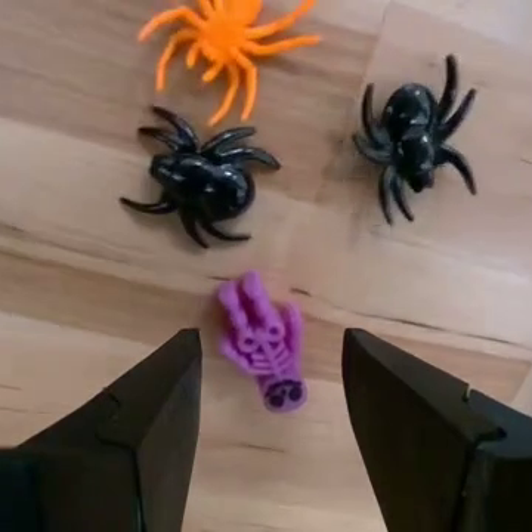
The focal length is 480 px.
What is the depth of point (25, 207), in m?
0.100
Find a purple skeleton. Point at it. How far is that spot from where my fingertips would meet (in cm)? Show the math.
Where the fingertips would meet: pixel (280, 346), depth: about 10.9 cm
Purple skeleton: pixel (262, 343), depth: about 11.2 cm
Forward = object depth - fingertip depth = 11.2 - 10.9 = 0.3 cm
Right of the fingertips: about -0.4 cm
Down from the fingertips: about 0.0 cm
Total distance = sqrt(forward^2 + right^2 + down^2) = sqrt(0.3^2 + (-0.4)^2 + 0.0^2) = 0.5 cm
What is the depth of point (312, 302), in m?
0.114
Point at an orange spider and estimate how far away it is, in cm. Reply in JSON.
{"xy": [225, 40], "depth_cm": 8.8}
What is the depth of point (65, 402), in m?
0.118
